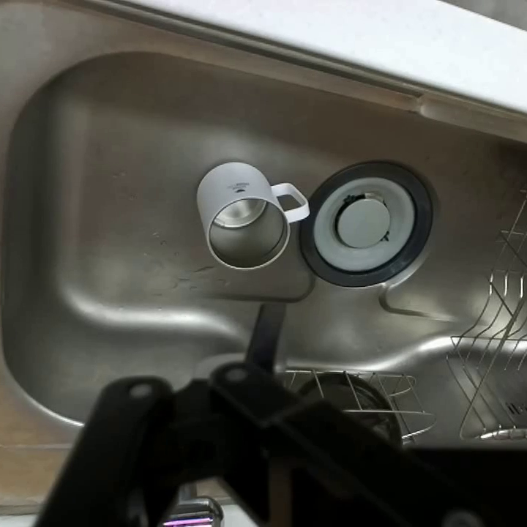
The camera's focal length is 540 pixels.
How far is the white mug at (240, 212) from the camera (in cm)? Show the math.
Real size ≈ 11.6 cm
Opposite edges: (199, 184), (286, 244)
Size in pixels = √((286 − 199)² + (244 − 184)²) = 106 px
Depth = focal length × real size ÷ size in pixels = 540 × 11.6 ÷ 106 = 59.1 cm
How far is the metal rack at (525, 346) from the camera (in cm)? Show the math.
Real size ≈ 33.7 cm
Opposite edges: (524, 189), (526, 438)
Size in pixels = √((526 − 524)² + (438 − 189)²) = 249 px
Depth = focal length × real size ÷ size in pixels = 540 × 33.7 ÷ 249 = 73.1 cm
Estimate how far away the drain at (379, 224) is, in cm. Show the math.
Real size ≈ 18.0 cm
Opposite edges: (302, 224), (430, 224)
Size in pixels = 430 − 302 = 128 px
Depth = focal length × real size ÷ size in pixels = 540 × 18.0 ÷ 128 = 75.9 cm
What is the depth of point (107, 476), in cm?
8.4
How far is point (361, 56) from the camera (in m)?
0.39
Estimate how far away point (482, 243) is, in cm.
76.6
